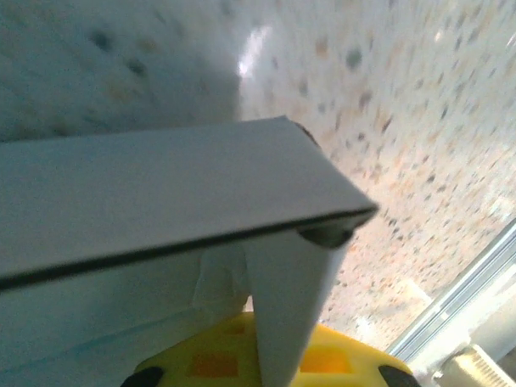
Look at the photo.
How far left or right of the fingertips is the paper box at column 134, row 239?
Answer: Left: 0.6 inches.
